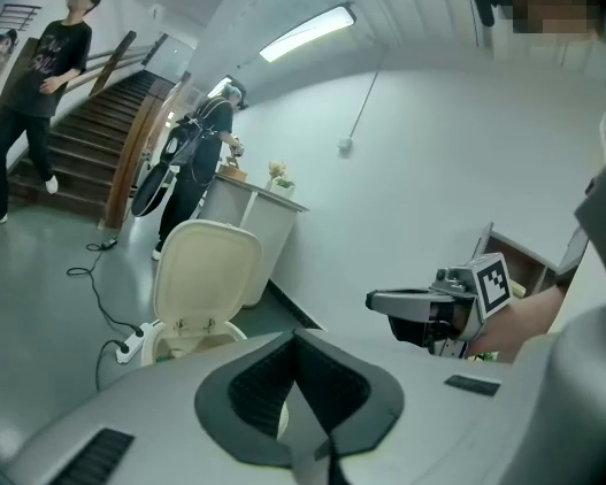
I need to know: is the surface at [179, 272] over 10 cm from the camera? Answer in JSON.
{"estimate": true}
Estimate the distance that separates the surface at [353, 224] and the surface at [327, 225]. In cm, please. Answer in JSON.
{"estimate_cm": 20.8}
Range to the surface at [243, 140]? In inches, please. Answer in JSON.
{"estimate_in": 102.8}
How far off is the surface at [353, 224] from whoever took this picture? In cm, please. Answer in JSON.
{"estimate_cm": 112.6}
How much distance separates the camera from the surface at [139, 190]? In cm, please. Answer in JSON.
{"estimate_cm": 102.2}
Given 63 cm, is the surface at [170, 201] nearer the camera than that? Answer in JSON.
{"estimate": false}
